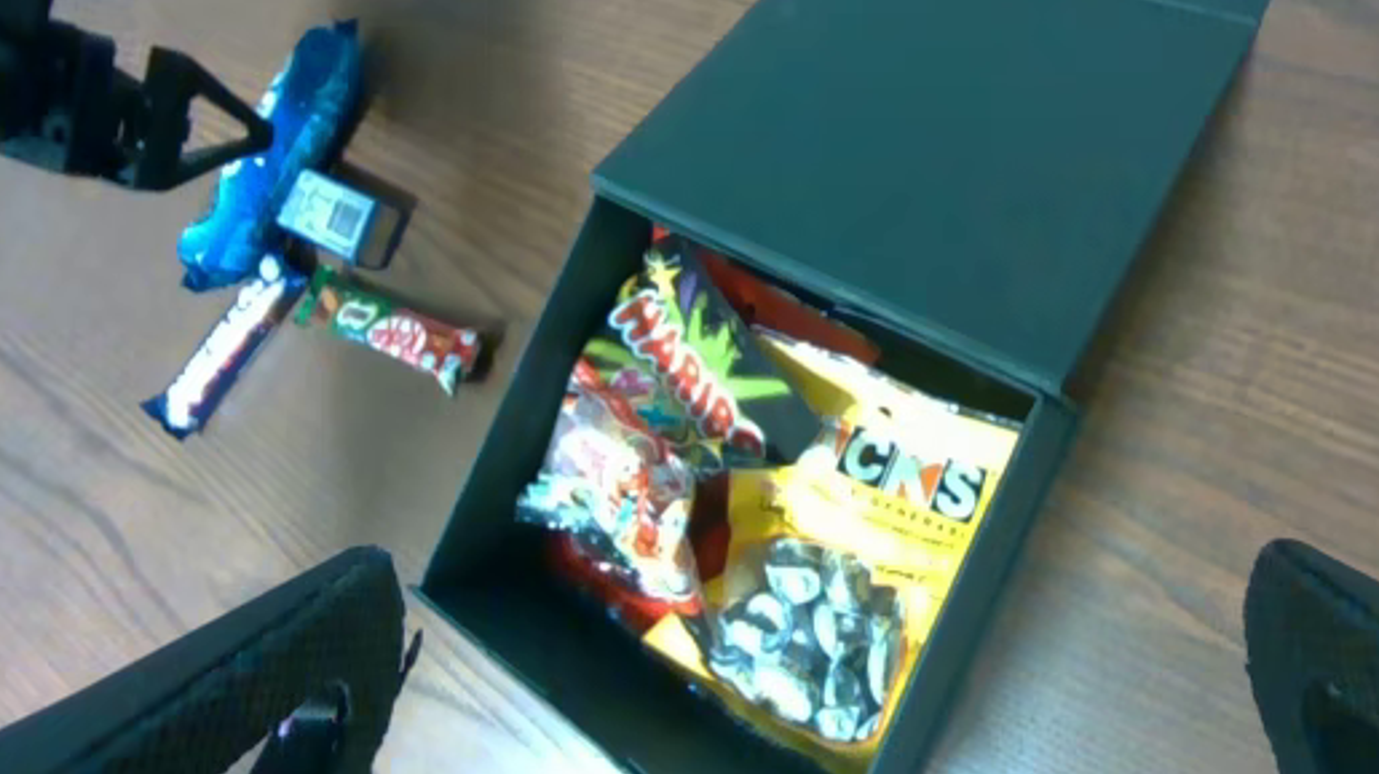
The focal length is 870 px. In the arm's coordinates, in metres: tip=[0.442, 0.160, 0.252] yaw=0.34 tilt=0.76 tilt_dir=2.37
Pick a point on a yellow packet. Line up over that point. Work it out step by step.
Yellow packet: pixel (852, 520)
Spot straight below the gripper: (1082, 533)
Error right in the image ≈ -0.076 m
Error up in the image ≈ 0.005 m
Image right, in the arm's axes = (cos(yaw), sin(yaw)) = (cos(0.34), sin(0.34)) = (0.943, 0.333)
Image up, in the arm's axes = (-sin(yaw), cos(yaw)) = (-0.333, 0.943)
Move = error right * image right + error up * image up = -0.076 * (0.943, 0.333) + 0.005 * (-0.333, 0.943) = (-0.073, -0.021) m
New position = tip + move = (0.442, 0.160) + (-0.073, -0.021) = (0.369, 0.139) m
Length of the move = sqrt((-0.073)^2 + (-0.021)^2) = 0.076 m
Lined up to begin with (within 0.02 m)? 0.076 >= 0.02, so no
